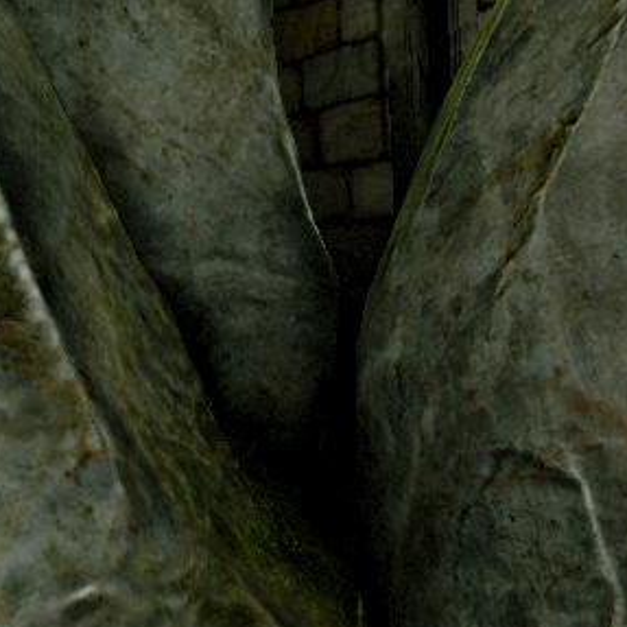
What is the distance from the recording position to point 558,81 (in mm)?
1621

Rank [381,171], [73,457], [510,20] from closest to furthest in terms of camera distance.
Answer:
[73,457]
[510,20]
[381,171]

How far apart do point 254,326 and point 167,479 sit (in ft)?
3.31

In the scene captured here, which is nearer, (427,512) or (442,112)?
(427,512)

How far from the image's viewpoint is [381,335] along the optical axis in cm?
201

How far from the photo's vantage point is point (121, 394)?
1414 mm

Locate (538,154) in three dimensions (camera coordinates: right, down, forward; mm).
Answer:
(440, -323, 1597)

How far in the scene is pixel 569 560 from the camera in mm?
1406

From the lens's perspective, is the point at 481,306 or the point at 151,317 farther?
the point at 151,317

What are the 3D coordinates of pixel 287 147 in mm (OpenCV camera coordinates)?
(-110, -562, 2455)

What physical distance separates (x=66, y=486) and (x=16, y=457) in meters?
0.10

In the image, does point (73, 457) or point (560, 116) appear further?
point (560, 116)

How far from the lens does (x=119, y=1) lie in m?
2.15

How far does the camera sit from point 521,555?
1.50m

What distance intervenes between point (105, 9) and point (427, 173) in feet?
3.61

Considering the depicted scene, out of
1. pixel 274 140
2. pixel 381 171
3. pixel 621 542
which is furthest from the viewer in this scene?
pixel 381 171

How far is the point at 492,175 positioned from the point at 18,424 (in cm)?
117

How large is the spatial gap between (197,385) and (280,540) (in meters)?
0.48

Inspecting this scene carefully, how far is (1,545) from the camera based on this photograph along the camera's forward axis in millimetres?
1076

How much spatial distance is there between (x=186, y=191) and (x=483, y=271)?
1.05 m

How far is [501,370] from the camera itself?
1539 millimetres

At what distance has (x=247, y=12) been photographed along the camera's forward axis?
7.86 ft

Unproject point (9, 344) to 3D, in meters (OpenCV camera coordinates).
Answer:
(-0.54, 0.06, 1.17)
